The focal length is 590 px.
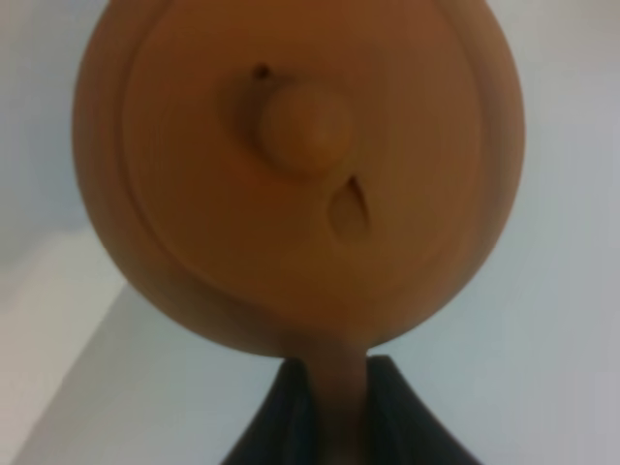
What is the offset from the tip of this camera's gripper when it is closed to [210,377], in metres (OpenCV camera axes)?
(-0.052, 0.040, 0.168)

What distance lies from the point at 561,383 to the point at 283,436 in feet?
0.913

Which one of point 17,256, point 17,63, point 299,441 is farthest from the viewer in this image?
point 17,256

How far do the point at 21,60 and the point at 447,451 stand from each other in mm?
175

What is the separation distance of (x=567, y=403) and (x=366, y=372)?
0.264 m

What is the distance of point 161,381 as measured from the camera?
11.38 inches

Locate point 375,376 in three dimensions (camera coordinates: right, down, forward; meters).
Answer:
(0.011, 0.025, 0.104)

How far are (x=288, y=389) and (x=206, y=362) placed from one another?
0.638ft

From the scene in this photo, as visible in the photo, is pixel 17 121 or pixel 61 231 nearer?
pixel 17 121

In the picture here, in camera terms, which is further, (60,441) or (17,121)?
(60,441)

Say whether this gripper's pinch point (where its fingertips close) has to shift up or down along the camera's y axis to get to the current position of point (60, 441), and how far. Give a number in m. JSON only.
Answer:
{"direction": "down", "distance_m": 0.071}

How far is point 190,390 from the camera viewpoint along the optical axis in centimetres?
29.0

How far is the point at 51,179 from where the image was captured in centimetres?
23.1

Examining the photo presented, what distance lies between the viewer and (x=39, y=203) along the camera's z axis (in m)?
0.232

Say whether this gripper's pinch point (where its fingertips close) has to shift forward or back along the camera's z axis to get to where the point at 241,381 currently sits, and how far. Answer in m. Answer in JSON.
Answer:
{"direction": "forward", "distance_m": 0.166}

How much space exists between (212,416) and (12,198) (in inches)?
5.59

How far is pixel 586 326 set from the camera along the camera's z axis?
0.308 meters

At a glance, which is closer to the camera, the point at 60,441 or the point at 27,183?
the point at 27,183

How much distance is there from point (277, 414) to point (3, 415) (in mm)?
244

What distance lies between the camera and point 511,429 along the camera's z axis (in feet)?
1.088

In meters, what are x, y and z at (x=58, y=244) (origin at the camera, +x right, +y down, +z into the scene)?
(-0.109, 0.005, 0.255)

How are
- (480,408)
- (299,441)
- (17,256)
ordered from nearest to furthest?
(299,441) < (17,256) < (480,408)

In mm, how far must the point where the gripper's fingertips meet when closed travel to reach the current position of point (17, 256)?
168

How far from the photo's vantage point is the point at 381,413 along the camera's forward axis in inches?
3.67

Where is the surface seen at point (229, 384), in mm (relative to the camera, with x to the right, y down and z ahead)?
(-40, 73, 288)

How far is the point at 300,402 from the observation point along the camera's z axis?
96 mm

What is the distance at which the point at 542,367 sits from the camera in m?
0.320
